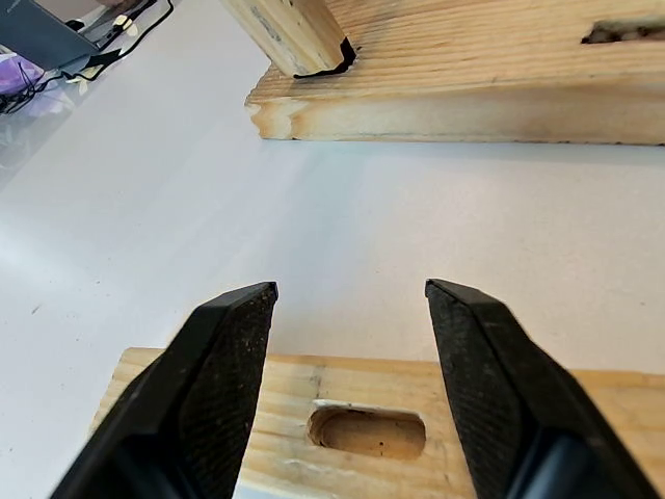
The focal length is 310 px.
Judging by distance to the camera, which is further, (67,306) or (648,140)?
(67,306)

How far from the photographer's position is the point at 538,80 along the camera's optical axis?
0.12 m

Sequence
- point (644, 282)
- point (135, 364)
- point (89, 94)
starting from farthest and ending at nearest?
point (89, 94) > point (135, 364) > point (644, 282)

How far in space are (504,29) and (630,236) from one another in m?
0.11

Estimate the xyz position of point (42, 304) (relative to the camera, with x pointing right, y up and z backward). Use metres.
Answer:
(-0.199, -0.023, -0.208)

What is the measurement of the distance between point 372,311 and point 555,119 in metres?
0.11

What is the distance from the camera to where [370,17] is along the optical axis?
0.647 feet

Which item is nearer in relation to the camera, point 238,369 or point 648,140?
point 238,369

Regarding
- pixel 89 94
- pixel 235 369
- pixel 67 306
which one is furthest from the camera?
pixel 89 94

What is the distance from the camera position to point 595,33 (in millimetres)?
124

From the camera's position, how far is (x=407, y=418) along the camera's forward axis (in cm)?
9.7

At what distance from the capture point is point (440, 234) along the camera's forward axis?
0.13 meters

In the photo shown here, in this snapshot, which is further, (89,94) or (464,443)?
(89,94)

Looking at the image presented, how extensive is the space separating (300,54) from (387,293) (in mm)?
143

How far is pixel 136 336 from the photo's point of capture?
16.3 centimetres

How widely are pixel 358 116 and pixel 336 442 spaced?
15.7cm

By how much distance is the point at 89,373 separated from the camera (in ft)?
0.53

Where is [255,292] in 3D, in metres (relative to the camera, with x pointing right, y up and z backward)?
(-0.023, -0.006, -0.085)

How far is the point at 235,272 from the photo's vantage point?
6.43 inches

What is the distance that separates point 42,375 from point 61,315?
0.124 feet

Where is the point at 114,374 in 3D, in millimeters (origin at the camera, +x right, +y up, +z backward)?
(-100, -47, -139)

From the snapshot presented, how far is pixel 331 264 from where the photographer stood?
14.6cm

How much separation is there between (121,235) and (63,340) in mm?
74
